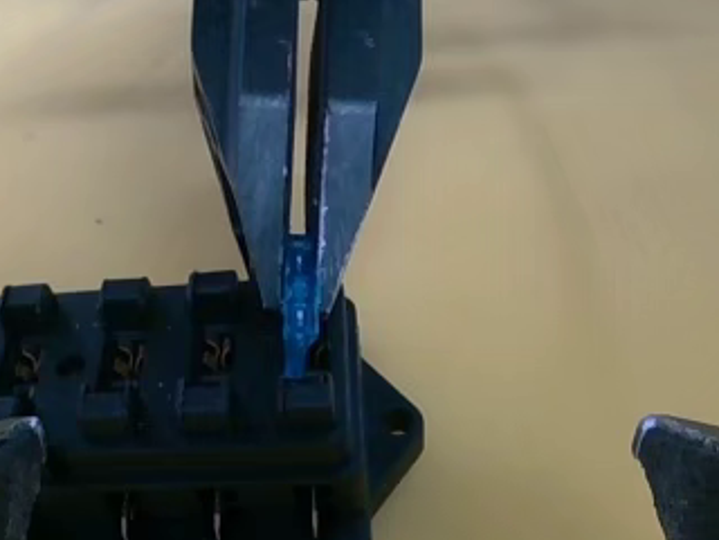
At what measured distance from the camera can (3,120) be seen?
0.22 metres

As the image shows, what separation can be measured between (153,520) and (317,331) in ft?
0.13

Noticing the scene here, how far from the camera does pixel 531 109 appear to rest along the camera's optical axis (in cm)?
22.1

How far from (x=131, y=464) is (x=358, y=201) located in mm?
51

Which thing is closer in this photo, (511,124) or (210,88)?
(210,88)

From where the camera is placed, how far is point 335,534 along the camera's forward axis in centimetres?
13.2

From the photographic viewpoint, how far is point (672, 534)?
0.10 metres

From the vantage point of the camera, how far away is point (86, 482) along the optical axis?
4.86 inches

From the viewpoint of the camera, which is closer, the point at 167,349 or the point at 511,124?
the point at 167,349

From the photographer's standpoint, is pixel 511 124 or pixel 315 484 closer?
pixel 315 484

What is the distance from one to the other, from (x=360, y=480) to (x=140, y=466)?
3.3 cm

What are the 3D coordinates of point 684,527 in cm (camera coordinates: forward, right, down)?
(9.5, 3.5, 2.8)

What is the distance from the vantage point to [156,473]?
0.12 meters

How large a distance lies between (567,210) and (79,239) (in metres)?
0.11

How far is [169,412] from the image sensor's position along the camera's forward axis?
125 mm

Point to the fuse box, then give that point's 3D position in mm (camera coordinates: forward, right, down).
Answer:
[102, 435], at (121, -37, 24)

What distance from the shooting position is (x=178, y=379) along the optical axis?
12.8 centimetres

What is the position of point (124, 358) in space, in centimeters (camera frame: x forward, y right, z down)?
(13.5, -3.8, 1.4)
